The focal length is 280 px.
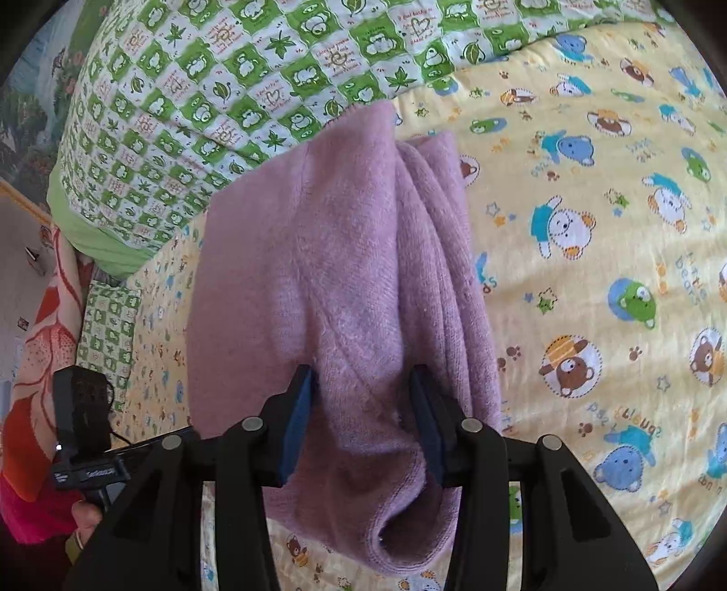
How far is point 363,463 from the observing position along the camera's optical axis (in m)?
0.10

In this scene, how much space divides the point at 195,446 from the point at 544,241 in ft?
0.56

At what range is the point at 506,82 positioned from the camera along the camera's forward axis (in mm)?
149

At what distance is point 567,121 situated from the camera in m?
0.12

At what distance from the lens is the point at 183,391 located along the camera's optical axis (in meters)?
0.30

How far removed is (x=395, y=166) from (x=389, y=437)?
0.409ft

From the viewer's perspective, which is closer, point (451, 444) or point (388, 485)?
point (451, 444)

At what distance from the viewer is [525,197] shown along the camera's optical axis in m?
0.12

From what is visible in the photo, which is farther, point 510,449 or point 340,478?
point 340,478

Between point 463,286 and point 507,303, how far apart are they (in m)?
0.04

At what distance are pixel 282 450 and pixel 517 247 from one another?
13.6 cm

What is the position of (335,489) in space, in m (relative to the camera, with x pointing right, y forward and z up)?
(-0.012, 0.105, -0.086)

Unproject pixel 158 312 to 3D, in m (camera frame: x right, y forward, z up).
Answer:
(-0.366, 0.409, -0.022)

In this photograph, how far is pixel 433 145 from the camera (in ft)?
0.50

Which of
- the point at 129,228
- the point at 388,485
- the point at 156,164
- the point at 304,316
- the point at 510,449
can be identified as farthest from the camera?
the point at 129,228

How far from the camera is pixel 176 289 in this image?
378 mm

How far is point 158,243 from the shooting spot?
0.47 m
